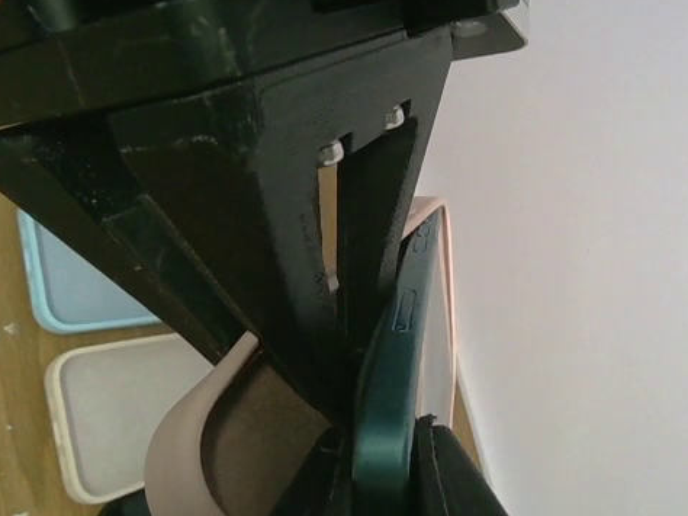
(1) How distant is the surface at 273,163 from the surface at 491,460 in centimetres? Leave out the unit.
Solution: 55.9
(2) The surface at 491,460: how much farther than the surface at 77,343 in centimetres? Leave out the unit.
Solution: 25.9
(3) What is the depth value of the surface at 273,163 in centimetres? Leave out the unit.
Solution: 6.8
